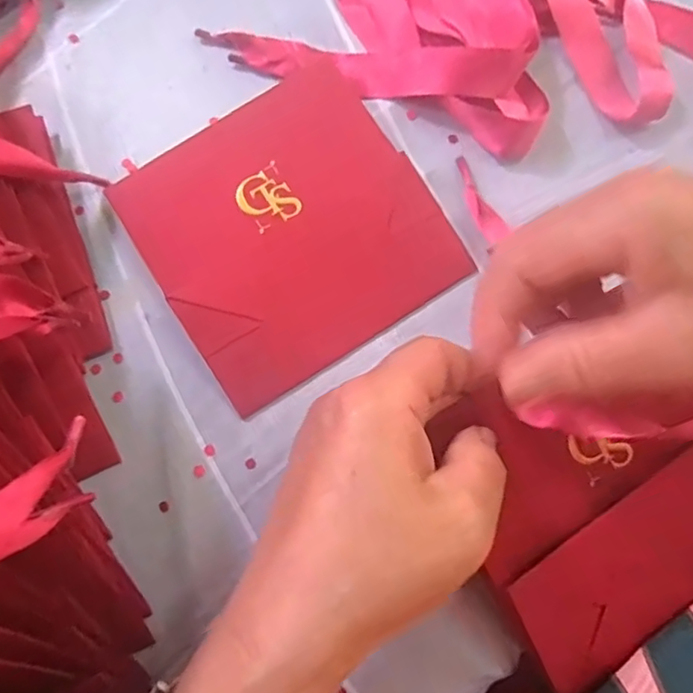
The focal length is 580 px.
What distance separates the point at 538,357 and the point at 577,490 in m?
0.084

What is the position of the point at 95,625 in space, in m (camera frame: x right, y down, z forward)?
(-0.099, 0.110, 0.228)

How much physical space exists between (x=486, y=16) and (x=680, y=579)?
0.300 meters

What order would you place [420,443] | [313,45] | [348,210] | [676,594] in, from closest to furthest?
[420,443], [676,594], [348,210], [313,45]

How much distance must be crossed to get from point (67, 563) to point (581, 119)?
32.4cm

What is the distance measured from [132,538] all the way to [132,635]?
0.136 feet

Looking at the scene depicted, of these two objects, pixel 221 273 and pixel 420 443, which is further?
pixel 221 273

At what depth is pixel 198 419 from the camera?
283 millimetres

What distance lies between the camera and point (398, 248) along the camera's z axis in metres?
0.291

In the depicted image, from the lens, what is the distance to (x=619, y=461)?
0.813 feet

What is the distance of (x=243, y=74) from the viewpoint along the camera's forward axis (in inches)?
12.71

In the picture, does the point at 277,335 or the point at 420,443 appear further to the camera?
the point at 277,335

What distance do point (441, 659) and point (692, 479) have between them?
0.134 meters

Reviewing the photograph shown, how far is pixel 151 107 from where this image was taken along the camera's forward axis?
0.326 meters

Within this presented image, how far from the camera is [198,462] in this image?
27.7 centimetres

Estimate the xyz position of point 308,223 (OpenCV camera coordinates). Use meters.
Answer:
(-0.019, -0.062, 0.292)

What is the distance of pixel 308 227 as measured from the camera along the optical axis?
0.958 feet

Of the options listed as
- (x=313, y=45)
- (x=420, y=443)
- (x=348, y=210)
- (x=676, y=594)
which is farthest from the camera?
(x=313, y=45)

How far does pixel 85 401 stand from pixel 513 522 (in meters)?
0.204

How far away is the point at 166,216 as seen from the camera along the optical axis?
0.293m

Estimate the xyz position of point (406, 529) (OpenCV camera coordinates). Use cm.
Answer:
(1.7, 5.2, 16.4)

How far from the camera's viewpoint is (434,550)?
0.163m

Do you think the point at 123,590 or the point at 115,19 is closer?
the point at 123,590
